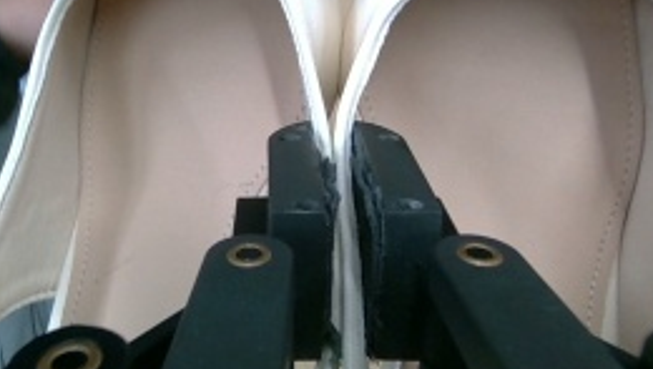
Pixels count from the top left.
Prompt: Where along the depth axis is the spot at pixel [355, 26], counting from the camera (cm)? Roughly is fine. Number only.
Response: 12

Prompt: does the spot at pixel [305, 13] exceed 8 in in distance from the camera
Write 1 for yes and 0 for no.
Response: 0

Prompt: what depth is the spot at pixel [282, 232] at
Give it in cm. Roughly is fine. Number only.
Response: 8

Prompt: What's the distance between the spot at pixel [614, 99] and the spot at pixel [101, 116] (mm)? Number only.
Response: 135

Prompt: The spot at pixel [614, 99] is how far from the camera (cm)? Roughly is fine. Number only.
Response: 13

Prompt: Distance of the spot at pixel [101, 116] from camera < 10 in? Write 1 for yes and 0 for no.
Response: 1

